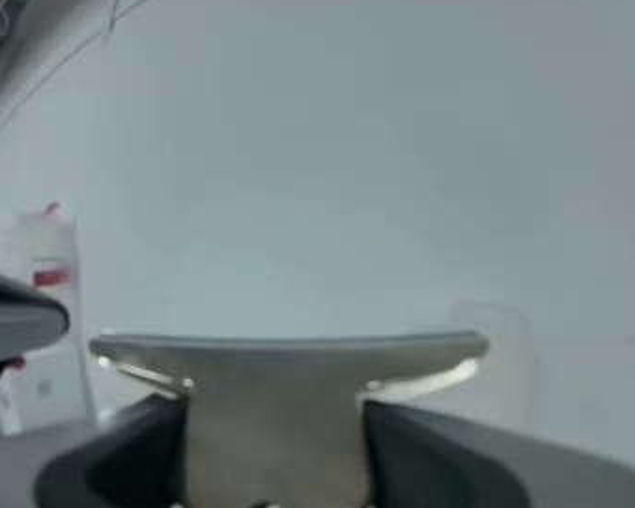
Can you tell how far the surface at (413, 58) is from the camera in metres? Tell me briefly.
Close to 0.501 m.
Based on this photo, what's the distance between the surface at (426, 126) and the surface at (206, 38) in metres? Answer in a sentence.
The distance is about 0.647 m.
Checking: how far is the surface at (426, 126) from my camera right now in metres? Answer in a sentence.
That's 0.498 m.
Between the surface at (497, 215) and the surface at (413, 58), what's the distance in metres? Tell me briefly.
Roughly 0.343 m.
